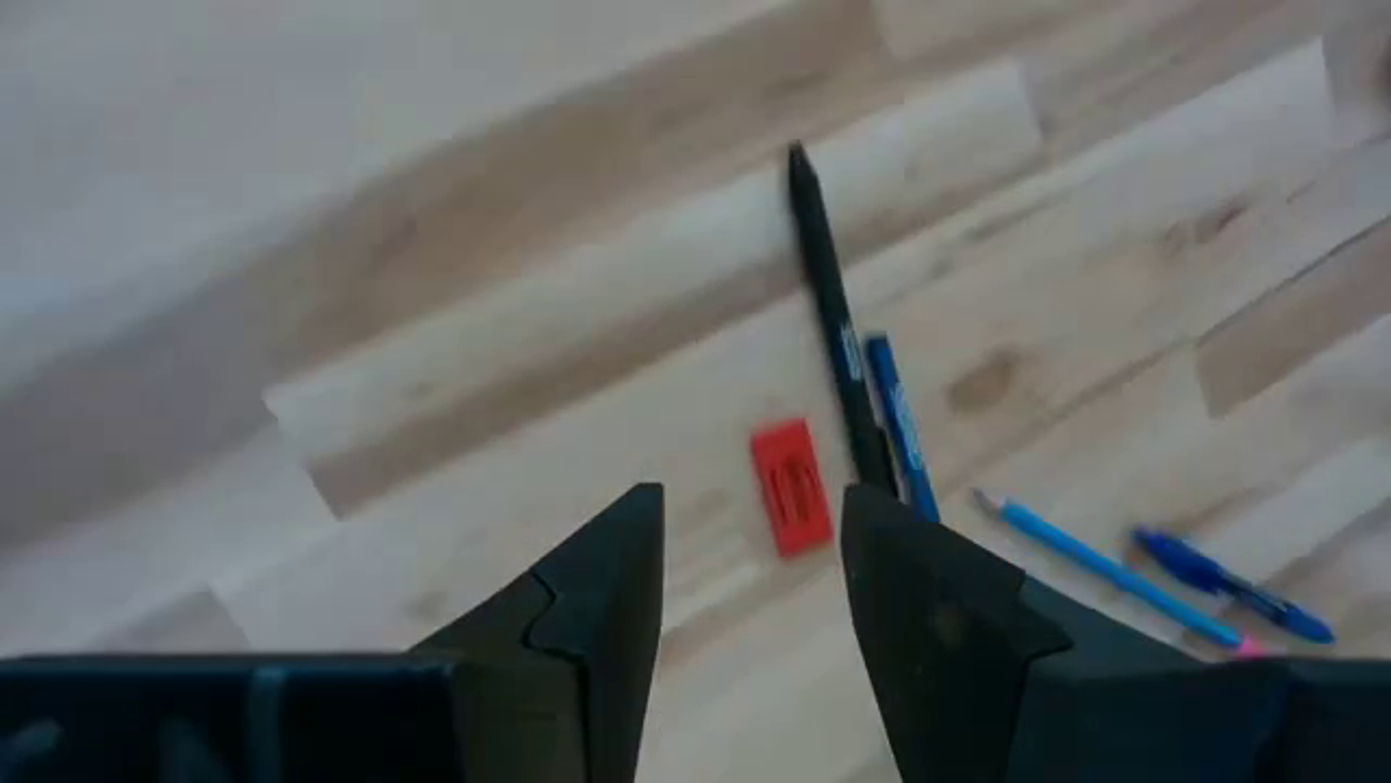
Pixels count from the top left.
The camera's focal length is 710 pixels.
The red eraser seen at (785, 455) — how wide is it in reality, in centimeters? About 2.1 cm.
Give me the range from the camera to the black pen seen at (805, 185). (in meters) About 0.233 m.
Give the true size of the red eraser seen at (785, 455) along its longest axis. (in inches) About 1.9 in.
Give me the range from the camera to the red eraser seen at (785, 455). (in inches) About 9.7 in.
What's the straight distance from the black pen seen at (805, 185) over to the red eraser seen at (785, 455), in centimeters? About 9.2 cm.
